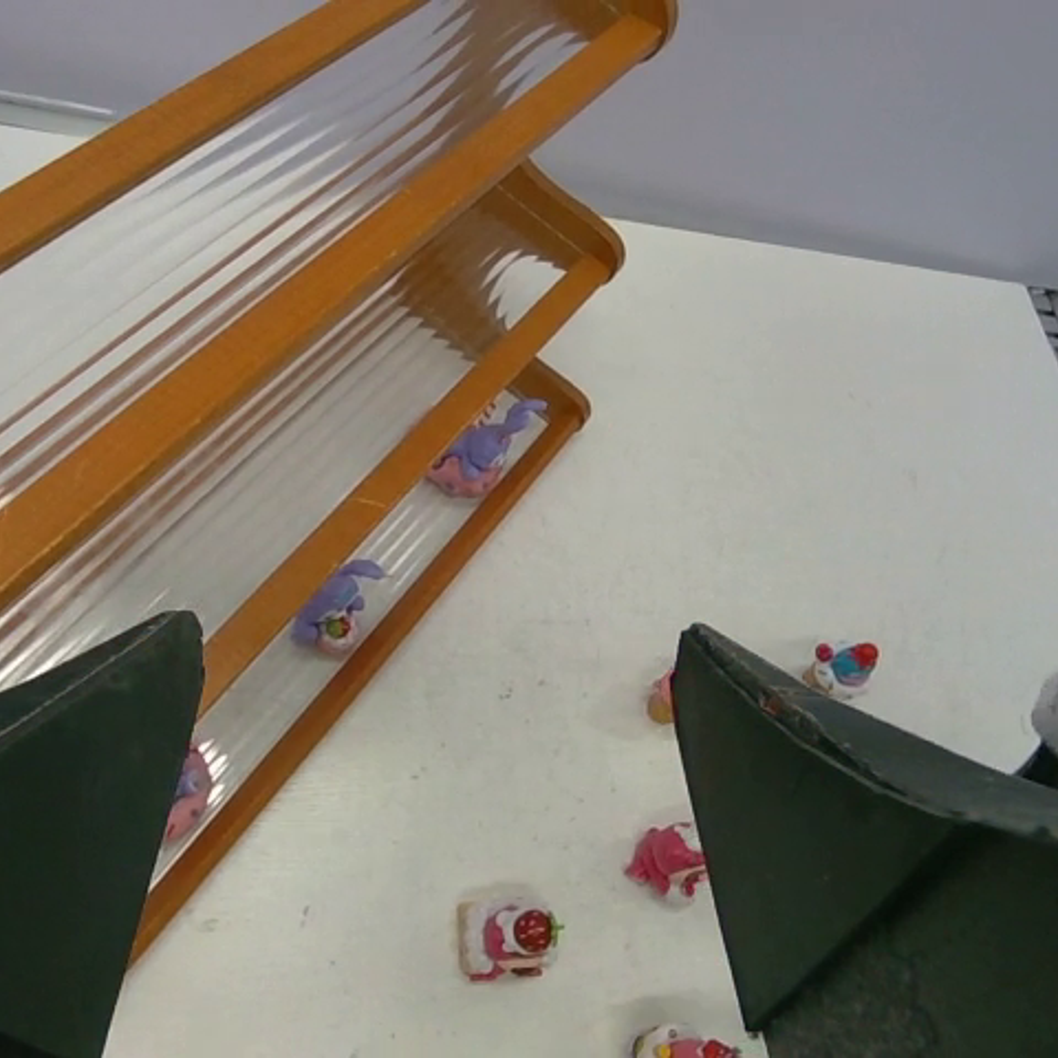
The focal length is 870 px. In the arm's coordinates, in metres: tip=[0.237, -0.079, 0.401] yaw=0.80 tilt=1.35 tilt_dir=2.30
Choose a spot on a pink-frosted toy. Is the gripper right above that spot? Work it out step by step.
Pink-frosted toy: pixel (508, 935)
Spot straight below the gripper: (269, 857)
Offset right in the image ~ 0.123 m
Offset up in the image ~ -0.039 m
Image right, in the arm's axes = (cos(yaw), sin(yaw)) = (cos(0.80), sin(0.80)) = (0.697, 0.717)
Image up, in the arm's axes = (-sin(yaw), cos(yaw)) = (-0.717, 0.697)
Move = offset right * image right + offset up * image up = 0.123 * (0.697, 0.717) + (-0.039) * (-0.717, 0.697) = (0.114, 0.061) m
Target = tip + move = (0.237, -0.079) + (0.114, 0.061) = (0.351, -0.018) m
Length of the move = sqrt(0.114**2 + 0.061**2) = 0.129 m
Lined up (within 0.02 m)? 0.129 >= 0.02, so no
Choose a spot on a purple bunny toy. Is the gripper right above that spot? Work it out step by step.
Purple bunny toy: pixel (470, 468)
Spot straight below the gripper: (269, 857)
Offset right in the image ~ 0.105 m
Offset up in the image ~ 0.250 m
Image right, in the arm's axes = (cos(yaw), sin(yaw)) = (cos(0.80), sin(0.80)) = (0.697, 0.717)
Image up, in the arm's axes = (-sin(yaw), cos(yaw)) = (-0.717, 0.697)
Move = offset right * image right + offset up * image up = 0.105 * (0.697, 0.717) + 0.250 * (-0.717, 0.697) = (-0.106, 0.250) m
Target = tip + move = (0.237, -0.079) + (-0.106, 0.250) = (0.131, 0.171) m
Length of the move = sqrt((-0.106)**2 + 0.250**2) = 0.272 m
Lined up (within 0.02 m)? 0.272 >= 0.02, so no
